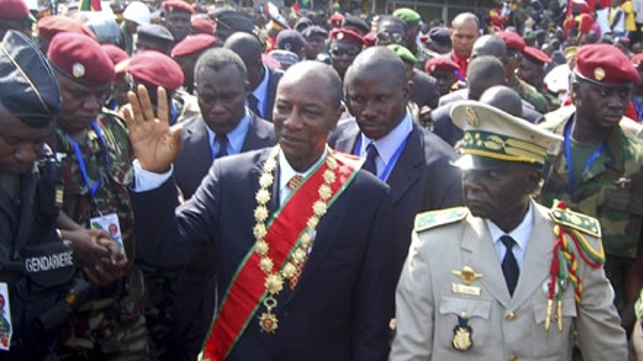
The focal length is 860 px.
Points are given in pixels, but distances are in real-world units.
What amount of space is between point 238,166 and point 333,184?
1.34ft

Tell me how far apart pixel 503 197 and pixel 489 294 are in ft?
1.15

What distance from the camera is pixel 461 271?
3.09 m

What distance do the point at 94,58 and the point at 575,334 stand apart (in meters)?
2.31

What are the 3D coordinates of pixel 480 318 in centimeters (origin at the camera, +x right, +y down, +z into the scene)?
(56, 48, 306)

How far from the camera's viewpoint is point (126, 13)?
11083mm

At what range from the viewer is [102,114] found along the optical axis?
4518 mm

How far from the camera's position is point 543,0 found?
23233mm

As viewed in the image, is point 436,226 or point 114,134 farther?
point 114,134

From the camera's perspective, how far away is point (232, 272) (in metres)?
3.45

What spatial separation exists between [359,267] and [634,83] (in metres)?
1.92

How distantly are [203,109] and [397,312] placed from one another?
6.86ft

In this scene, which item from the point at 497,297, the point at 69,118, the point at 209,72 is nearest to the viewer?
the point at 497,297

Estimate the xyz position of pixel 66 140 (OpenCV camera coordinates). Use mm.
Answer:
(-1159, -183, 3891)

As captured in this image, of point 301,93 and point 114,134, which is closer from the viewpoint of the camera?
point 301,93

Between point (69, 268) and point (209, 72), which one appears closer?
point (69, 268)

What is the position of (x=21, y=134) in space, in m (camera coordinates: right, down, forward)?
(-1.08, -0.17, 3.08)

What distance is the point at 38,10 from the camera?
11.5 m

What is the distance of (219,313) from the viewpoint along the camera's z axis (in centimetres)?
345

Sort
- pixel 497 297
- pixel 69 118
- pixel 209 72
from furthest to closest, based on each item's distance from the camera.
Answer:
1. pixel 209 72
2. pixel 69 118
3. pixel 497 297

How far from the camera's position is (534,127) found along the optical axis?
3.11 m

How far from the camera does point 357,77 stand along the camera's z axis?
414cm

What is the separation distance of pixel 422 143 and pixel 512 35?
498cm
